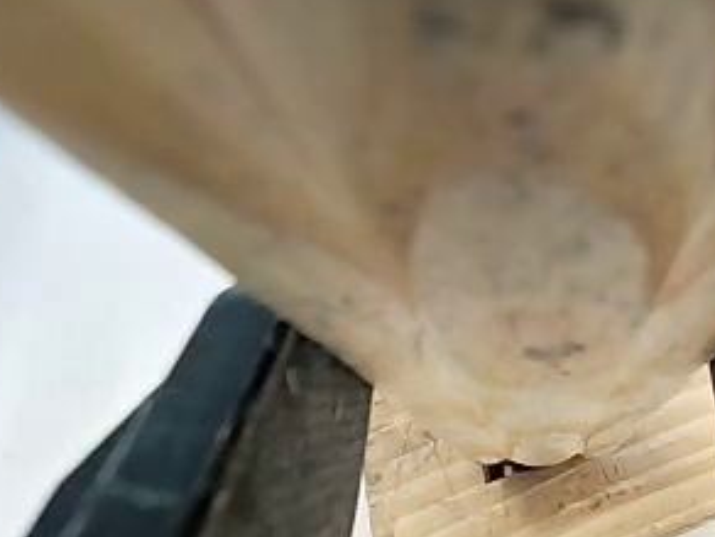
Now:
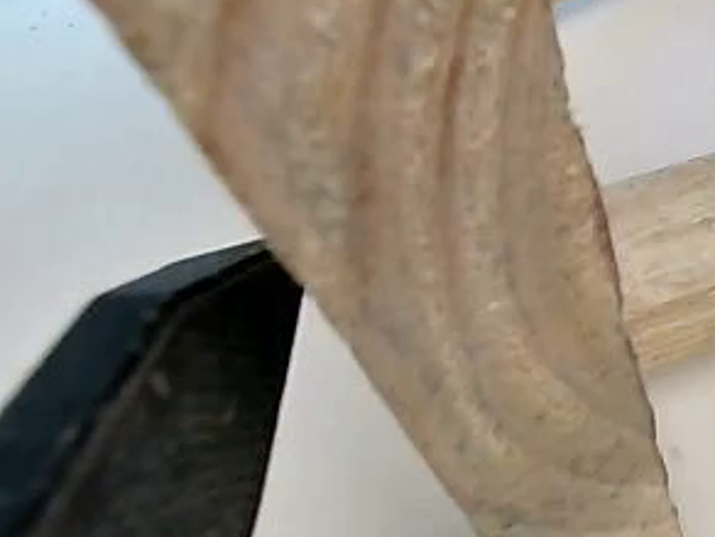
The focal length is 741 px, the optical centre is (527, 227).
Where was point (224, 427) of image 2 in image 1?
on the gripper
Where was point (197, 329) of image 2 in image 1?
on the gripper
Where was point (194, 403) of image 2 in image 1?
on the gripper
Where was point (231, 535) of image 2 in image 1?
on the gripper
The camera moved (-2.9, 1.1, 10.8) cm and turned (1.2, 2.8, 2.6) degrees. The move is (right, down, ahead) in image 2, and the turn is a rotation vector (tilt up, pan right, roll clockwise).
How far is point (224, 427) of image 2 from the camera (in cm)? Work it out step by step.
In image 1: it moves with the camera, so can't triangulate
Depth ≈ 7.4 cm
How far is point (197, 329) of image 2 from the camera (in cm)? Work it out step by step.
In image 1: it moves with the camera, so can't triangulate
Depth ≈ 7.0 cm
